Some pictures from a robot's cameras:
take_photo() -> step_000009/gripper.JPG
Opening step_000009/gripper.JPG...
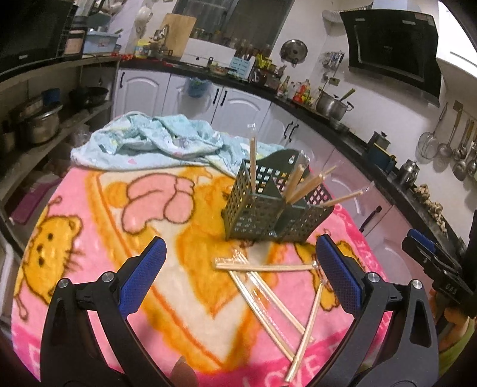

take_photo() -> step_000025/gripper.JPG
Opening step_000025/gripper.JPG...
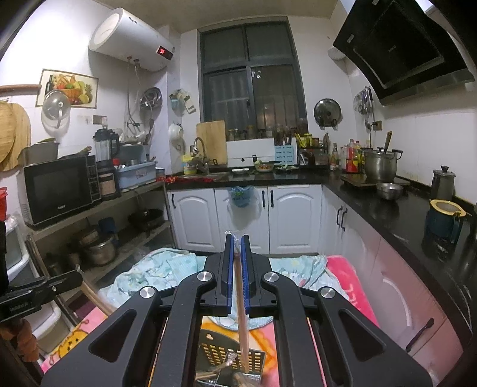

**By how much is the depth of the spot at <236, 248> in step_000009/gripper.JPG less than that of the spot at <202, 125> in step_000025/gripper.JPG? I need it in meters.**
1.535 metres

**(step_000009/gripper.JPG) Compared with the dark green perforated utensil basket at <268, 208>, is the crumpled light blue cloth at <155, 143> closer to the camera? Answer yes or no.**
no

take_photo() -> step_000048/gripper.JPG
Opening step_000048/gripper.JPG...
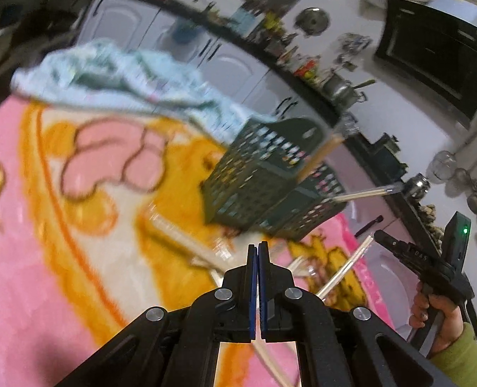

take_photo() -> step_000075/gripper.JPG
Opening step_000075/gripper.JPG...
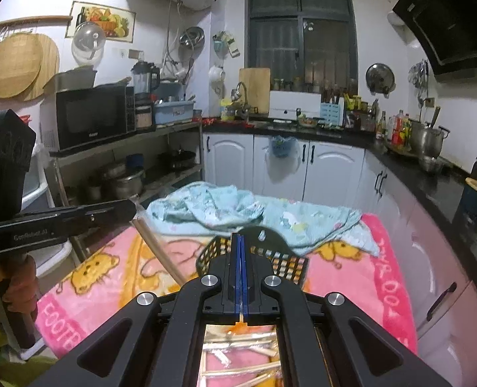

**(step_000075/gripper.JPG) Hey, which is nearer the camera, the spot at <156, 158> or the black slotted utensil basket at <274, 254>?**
the black slotted utensil basket at <274, 254>

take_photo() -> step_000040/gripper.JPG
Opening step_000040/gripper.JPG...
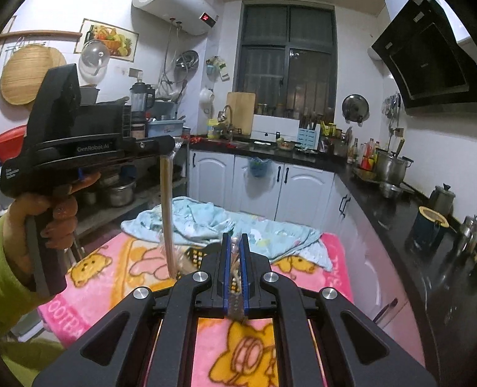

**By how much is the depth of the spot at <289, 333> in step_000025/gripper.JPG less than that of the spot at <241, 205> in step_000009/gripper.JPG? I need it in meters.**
0.221 metres

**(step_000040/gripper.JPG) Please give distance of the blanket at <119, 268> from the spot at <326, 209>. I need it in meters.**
1.449 metres

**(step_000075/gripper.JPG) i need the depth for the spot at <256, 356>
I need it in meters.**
0.254 metres

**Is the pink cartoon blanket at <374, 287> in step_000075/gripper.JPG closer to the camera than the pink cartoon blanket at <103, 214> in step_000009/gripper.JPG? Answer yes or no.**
no

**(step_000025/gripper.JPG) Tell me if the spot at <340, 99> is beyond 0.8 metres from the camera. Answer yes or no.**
yes

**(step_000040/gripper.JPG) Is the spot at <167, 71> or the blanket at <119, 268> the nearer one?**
the blanket at <119, 268>

